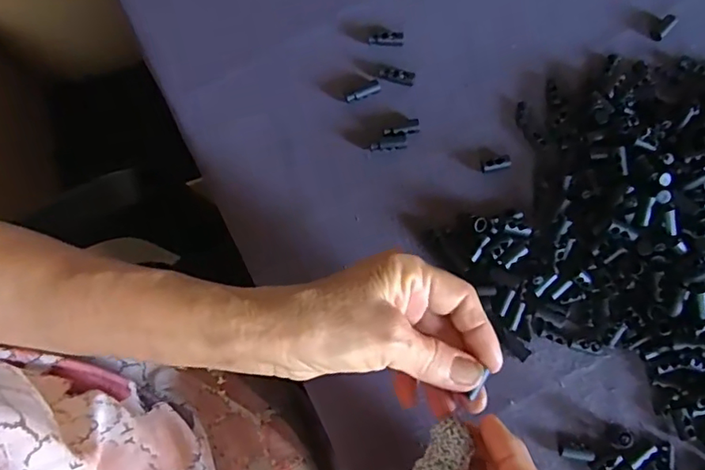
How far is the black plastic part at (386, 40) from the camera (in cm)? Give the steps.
Endpoints: (367, 39), (404, 39)
Real size ≈ 2.5 cm
Size in pixels = 404 − 367 = 37 px
Focal length ≈ 560 px
Distance = focal length × real size / size in pixels = 560 × 2.5 / 37 = 37.8 cm
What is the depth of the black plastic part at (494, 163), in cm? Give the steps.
Endpoints: (480, 168), (510, 159)
Real size ≈ 2.0 cm
Size in pixels = √((510 − 480)² + (168 − 159)²) = 31 px
Distance = focal length × real size / size in pixels = 560 × 2.0 / 31 = 36.1 cm
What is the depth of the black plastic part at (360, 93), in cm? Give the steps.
Endpoints: (345, 102), (380, 84)
Real size ≈ 2.6 cm
Size in pixels = √((380 − 345)² + (102 − 84)²) = 39 px
Distance = focal length × real size / size in pixels = 560 × 2.6 / 39 = 37.3 cm
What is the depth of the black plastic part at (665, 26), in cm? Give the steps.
Endpoints: (673, 14), (652, 40)
Real size ≈ 2.3 cm
Size in pixels = √((673 − 652)² + (40 − 14)²) = 33 px
Distance = focal length × real size / size in pixels = 560 × 2.3 / 33 = 39.0 cm
